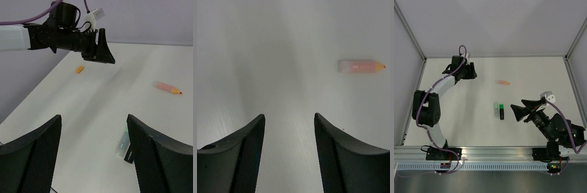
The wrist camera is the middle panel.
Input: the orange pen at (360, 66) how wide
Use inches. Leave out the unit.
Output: 1.0
